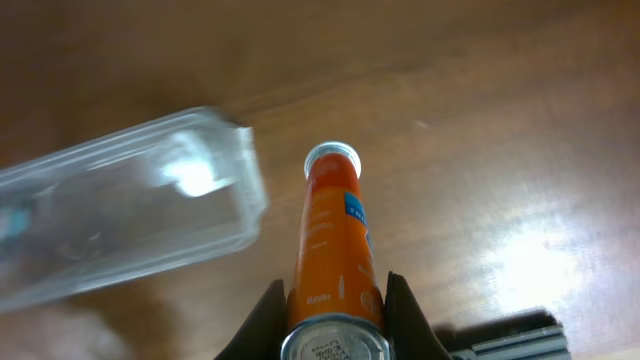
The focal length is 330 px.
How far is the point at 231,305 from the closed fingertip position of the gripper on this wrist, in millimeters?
362

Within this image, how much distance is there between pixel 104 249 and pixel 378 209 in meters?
0.357

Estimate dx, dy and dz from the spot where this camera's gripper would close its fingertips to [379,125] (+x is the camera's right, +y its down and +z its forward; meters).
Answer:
(0.070, -0.095, 0.271)

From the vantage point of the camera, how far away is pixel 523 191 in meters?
0.361

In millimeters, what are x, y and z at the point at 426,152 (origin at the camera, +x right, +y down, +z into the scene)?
(123, -30, 365)

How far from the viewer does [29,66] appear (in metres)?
0.396

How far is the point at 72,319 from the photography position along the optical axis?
442 mm

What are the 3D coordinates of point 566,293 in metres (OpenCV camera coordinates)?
(0.290, 0.134, 0.374)

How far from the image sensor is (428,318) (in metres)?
0.394

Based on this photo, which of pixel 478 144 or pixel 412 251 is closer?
pixel 478 144

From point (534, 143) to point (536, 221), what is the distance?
0.089m

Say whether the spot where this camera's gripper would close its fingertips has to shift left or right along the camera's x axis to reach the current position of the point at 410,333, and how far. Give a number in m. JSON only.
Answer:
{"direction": "right", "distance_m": 0.018}

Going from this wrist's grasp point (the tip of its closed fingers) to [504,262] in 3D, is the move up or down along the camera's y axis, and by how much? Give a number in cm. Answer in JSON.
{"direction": "down", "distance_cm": 6.3}

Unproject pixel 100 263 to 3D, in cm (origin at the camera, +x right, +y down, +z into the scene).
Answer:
(-28.6, 11.2, 42.5)

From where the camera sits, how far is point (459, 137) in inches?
14.15

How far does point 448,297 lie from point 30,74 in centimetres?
58.0

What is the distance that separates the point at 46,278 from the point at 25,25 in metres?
0.324

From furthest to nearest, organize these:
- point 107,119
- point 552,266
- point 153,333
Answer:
1. point 153,333
2. point 107,119
3. point 552,266

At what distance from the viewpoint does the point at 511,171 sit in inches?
14.15

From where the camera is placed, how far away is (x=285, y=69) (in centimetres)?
36.7

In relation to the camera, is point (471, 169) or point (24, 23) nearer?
point (471, 169)

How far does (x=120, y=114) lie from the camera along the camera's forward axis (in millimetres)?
394

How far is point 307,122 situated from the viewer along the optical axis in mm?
373

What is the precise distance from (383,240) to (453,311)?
12.3cm

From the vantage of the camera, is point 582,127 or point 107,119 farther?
point 107,119

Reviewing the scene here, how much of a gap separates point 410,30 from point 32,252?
0.555m

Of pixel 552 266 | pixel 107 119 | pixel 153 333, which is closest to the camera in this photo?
pixel 552 266
